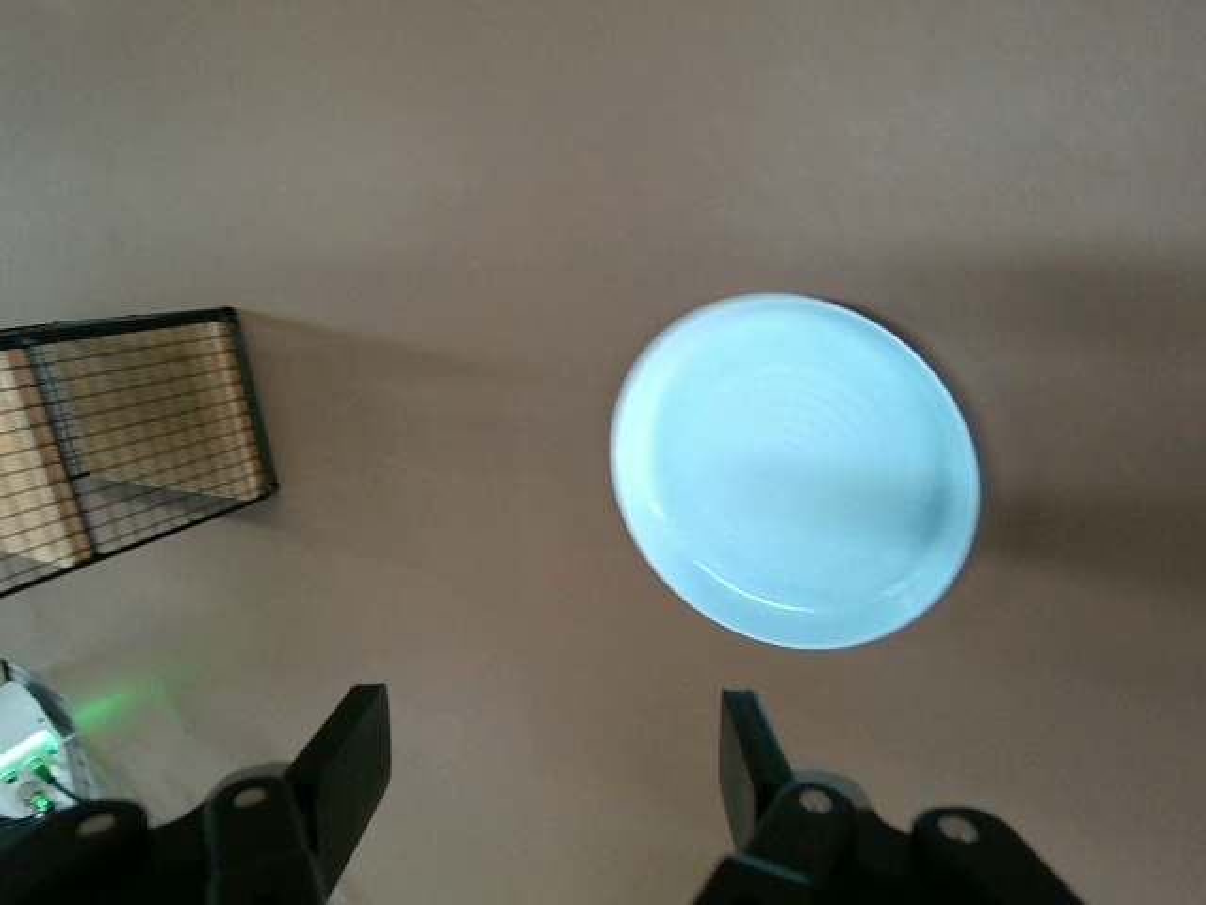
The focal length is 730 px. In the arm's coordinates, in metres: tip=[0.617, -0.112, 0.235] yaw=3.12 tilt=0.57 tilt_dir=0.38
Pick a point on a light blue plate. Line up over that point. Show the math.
Light blue plate: pixel (796, 472)
Spot straight below the gripper: (827, 437)
Offset right in the picture ≈ -0.015 m
Offset up in the picture ≈ -0.021 m
Picture right, in the arm's axes = (cos(yaw), sin(yaw)) = (cos(3.12), sin(3.12)) = (-1.000, 0.022)
Picture up, in the arm's axes = (-sin(yaw), cos(yaw)) = (-0.022, -1.000)
Move = offset right × picture right + offset up × picture up = -0.015 × (-1.000, 0.022) + (-0.021) × (-0.022, -1.000) = (0.015, 0.021) m
New position = tip + move = (0.617, -0.112) + (0.015, 0.021) = (0.632, -0.091) m
Distance to move = √(0.015² + 0.021²) = 0.026 m
Lined up already (within 0.02 m)? 0.026 ≥ 0.02, so no
